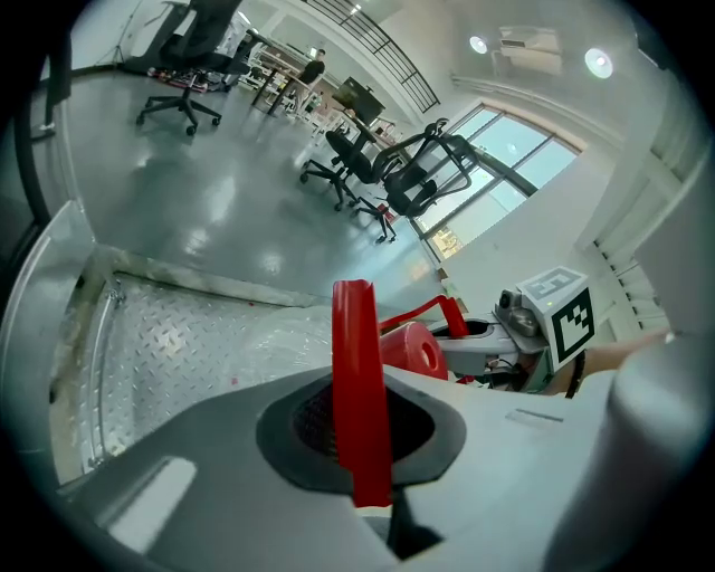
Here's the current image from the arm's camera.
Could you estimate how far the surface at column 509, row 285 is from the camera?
The depth is 220.2 cm.
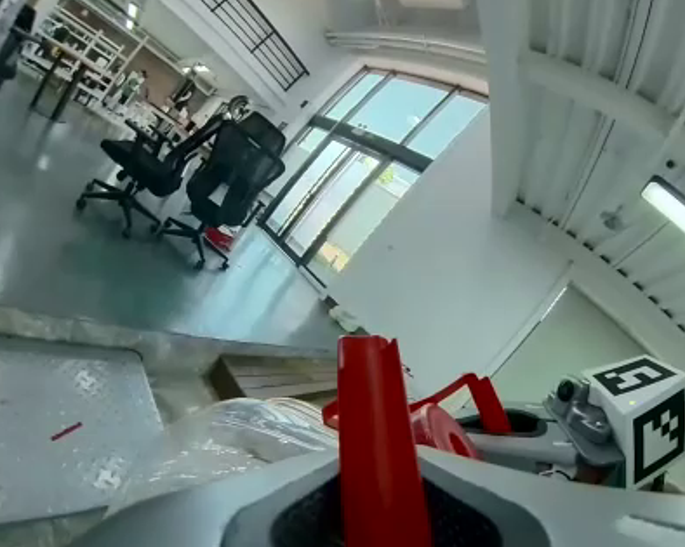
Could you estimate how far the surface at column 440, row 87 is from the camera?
The depth is 433.1 cm.
